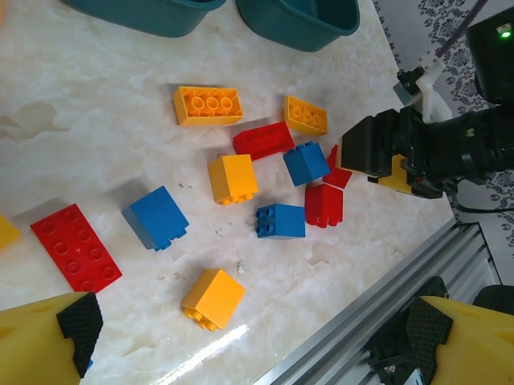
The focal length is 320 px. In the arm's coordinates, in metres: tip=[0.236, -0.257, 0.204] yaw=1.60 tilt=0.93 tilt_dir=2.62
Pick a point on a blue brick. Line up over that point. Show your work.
Blue brick: at (157, 216)
Going straight down, the gripper lands at: (112, 297)
Gap right in the image ~ 0.018 m
Gap up in the image ~ 0.061 m
Image right, in the arm's axes = (cos(yaw), sin(yaw)) = (cos(1.60), sin(1.60)) = (-0.029, 1.000)
Image up, in the arm's axes = (-sin(yaw), cos(yaw)) = (-1.000, -0.029)
Move = gap right * image right + gap up * image up = 0.018 * (-0.029, 1.000) + 0.061 * (-1.000, -0.029) = (-0.062, 0.016) m
Goal = tip + move = (0.236, -0.257) + (-0.062, 0.016) = (0.174, -0.241) m
Distance to move = sqrt((-0.062)**2 + 0.016**2) = 0.064 m
Lined up to begin with (within 0.02 m)? 0.064 >= 0.02, so no
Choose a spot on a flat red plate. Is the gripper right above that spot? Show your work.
Flat red plate: at (76, 246)
Going straight down, the gripper lands at: (112, 297)
Gap right in the image ~ -0.033 m
Gap up in the image ~ 0.035 m
Image right, in the arm's axes = (cos(yaw), sin(yaw)) = (cos(1.60), sin(1.60)) = (-0.029, 1.000)
Image up, in the arm's axes = (-sin(yaw), cos(yaw)) = (-1.000, -0.029)
Move = gap right * image right + gap up * image up = -0.033 * (-0.029, 1.000) + 0.035 * (-1.000, -0.029) = (-0.034, -0.034) m
Goal = tip + move = (0.236, -0.257) + (-0.034, -0.034) = (0.202, -0.291) m
Distance to move = sqrt((-0.034)**2 + (-0.034)**2) = 0.048 m
Lined up (within 0.02 m)? 0.048 >= 0.02, so no
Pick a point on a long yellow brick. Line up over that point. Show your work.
Long yellow brick: at (209, 105)
Going straight down, the gripper lands at: (112, 297)
Gap right in the image ~ 0.064 m
Gap up in the image ~ 0.184 m
Image right, in the arm's axes = (cos(yaw), sin(yaw)) = (cos(1.60), sin(1.60)) = (-0.029, 1.000)
Image up, in the arm's axes = (-sin(yaw), cos(yaw)) = (-1.000, -0.029)
Move = gap right * image right + gap up * image up = 0.064 * (-0.029, 1.000) + 0.184 * (-1.000, -0.029) = (-0.186, 0.059) m
Goal = tip + move = (0.236, -0.257) + (-0.186, 0.059) = (0.050, -0.198) m
Distance to move = sqrt((-0.186)**2 + 0.059**2) = 0.195 m
Lined up to begin with (within 0.02 m)? 0.195 >= 0.02, so no
